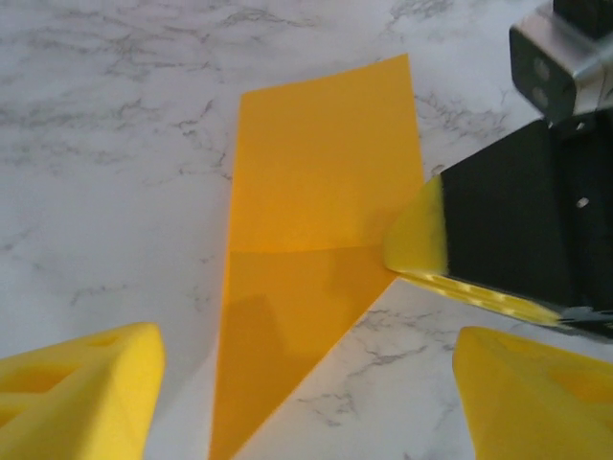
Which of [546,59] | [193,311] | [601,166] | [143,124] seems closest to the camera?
[601,166]

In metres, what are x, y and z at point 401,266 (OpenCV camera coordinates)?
(0.035, 0.014, 0.136)

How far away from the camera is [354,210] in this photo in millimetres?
175

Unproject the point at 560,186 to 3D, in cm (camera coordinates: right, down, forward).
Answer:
(7.3, -1.2, 10.7)

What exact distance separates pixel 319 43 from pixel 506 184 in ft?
0.633

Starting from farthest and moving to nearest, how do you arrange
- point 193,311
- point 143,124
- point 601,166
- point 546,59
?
point 143,124
point 193,311
point 546,59
point 601,166

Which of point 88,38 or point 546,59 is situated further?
point 88,38

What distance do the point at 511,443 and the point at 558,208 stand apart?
65mm

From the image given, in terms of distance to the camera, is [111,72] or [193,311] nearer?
[193,311]

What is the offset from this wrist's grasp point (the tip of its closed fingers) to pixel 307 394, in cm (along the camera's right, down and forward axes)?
(0.0, 5.0, 8.3)

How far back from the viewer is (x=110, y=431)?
7.2 cm

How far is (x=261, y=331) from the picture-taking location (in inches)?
6.69

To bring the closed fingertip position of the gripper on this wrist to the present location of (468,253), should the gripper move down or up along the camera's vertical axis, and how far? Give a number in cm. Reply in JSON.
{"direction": "up", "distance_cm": 2.2}

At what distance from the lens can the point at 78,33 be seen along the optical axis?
0.215 m

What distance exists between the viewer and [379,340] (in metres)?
0.196

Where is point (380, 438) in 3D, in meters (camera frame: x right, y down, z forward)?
(0.036, 0.101, 0.180)

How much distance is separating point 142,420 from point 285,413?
10.2 centimetres

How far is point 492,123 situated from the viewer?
0.899 ft

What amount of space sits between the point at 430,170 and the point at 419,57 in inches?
3.78

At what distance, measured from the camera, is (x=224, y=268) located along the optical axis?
0.189 metres

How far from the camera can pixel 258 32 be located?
0.816ft

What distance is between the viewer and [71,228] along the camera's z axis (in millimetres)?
178

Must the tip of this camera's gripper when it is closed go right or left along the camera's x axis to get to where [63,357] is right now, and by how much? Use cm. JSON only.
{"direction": "left", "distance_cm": 4.8}

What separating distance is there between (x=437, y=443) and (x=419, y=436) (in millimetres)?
10

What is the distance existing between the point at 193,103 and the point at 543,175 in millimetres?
183

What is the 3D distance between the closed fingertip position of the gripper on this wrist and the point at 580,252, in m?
0.078

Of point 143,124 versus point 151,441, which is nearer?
point 151,441
